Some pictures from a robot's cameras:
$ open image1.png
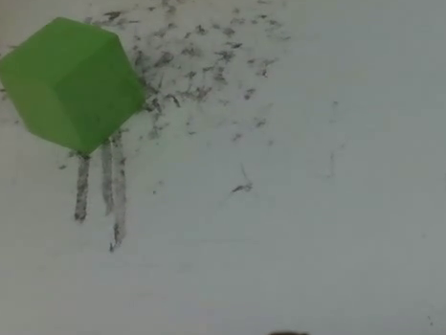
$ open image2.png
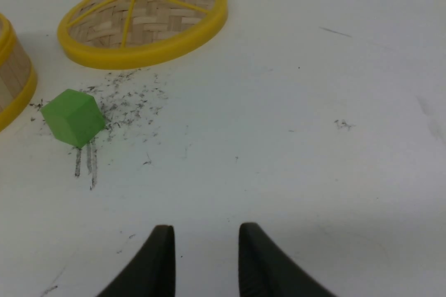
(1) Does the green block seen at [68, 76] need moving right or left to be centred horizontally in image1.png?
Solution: Right.
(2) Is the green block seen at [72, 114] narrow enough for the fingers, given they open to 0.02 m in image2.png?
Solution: No.
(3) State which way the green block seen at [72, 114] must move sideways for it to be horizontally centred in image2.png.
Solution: Right.
